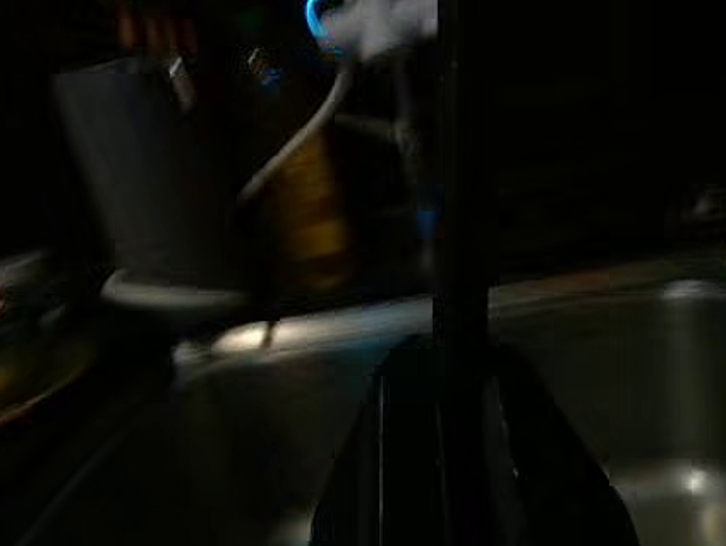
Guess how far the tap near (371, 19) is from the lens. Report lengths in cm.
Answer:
43.0cm
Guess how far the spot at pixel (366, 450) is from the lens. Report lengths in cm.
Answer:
7.6cm
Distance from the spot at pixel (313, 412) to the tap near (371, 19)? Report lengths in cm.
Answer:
33.0cm
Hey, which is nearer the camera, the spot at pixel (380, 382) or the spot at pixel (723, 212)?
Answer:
the spot at pixel (380, 382)
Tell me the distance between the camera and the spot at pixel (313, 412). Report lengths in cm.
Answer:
60.0cm
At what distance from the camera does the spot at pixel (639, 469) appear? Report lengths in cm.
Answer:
56.2cm
